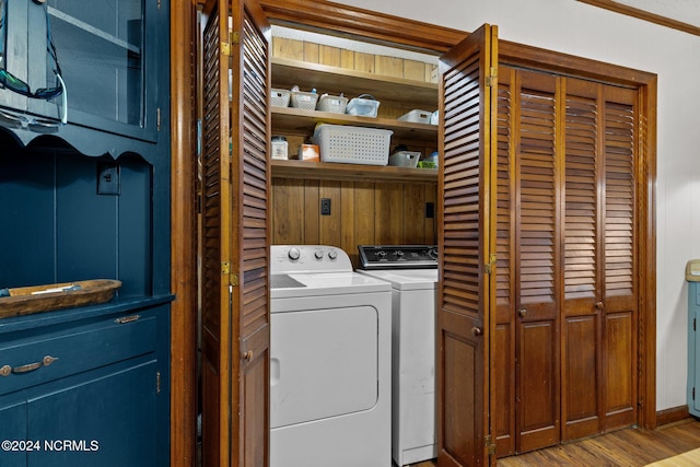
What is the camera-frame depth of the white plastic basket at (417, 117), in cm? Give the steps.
Opposite edges: (398, 117), (431, 121)
Physical size parallel to the image plane: about 20.5 cm
Size in the image = sqrt((431 - 398)^2 + (121 - 117)^2) = 33 px
Focal length: about 370 px
Depth = focal length * physical size / size in the image = 370 * 20.5 / 33 = 229.8 cm
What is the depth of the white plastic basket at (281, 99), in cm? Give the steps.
Opposite edges: (270, 97), (290, 97)
Physical size parallel to the image plane: about 11.0 cm
Size in the image = 290 - 270 = 20 px
Depth = focal length * physical size / size in the image = 370 * 11.0 / 20 = 203.5 cm
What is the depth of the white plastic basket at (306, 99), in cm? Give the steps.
Opposite edges: (290, 97), (317, 101)
Physical size parallel to the image plane: about 15.5 cm
Size in the image = sqrt((317 - 290)^2 + (101 - 97)^2) = 27 px
Depth = focal length * physical size / size in the image = 370 * 15.5 / 27 = 212.4 cm
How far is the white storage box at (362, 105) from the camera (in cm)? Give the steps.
Opposite edges: (346, 106), (379, 105)
Physical size parallel to the image plane: about 19.3 cm
Size in the image = sqrt((379 - 346)^2 + (106 - 105)^2) = 33 px
Depth = focal length * physical size / size in the image = 370 * 19.3 / 33 = 216.4 cm
